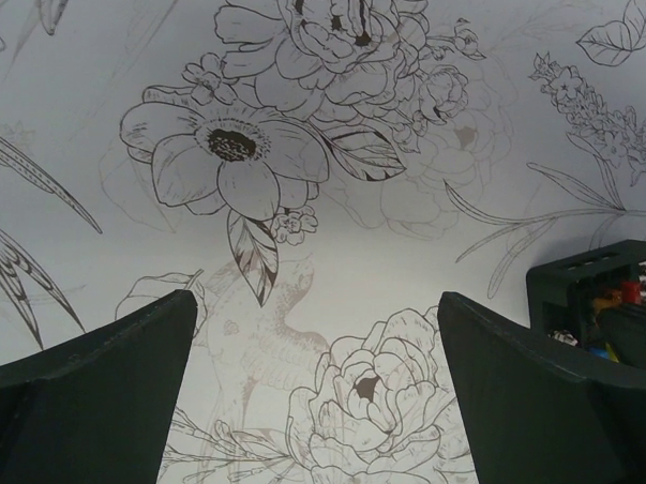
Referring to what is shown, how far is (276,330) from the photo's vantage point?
8.83 inches

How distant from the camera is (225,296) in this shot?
21.5 cm

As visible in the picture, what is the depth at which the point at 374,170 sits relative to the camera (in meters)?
0.226

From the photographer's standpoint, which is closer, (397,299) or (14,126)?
(14,126)

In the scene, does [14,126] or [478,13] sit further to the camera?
[478,13]

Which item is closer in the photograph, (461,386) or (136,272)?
(461,386)

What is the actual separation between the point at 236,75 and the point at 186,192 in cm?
6.1

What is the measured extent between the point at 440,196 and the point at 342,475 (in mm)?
175

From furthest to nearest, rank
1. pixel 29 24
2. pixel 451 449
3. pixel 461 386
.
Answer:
pixel 451 449
pixel 29 24
pixel 461 386

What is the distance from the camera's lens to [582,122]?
25.5cm

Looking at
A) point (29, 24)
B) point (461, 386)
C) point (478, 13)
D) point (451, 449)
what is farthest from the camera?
point (451, 449)

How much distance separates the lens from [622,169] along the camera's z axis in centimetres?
26.8

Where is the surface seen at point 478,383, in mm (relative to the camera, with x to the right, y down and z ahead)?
(42, 38, 112)

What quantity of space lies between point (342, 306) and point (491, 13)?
18.1cm

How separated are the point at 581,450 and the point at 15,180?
0.222m

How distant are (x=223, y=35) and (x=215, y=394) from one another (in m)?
0.180

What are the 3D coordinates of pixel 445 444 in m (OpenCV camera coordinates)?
(0.078, 0.129, 0.263)

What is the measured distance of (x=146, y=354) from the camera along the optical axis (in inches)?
4.23

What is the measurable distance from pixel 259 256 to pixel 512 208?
153 mm

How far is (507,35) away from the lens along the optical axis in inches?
9.26

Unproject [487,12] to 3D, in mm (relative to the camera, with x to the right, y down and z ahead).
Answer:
(90, -126, 230)

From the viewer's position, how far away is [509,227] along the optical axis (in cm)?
25.2

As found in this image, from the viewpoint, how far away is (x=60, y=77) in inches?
7.22
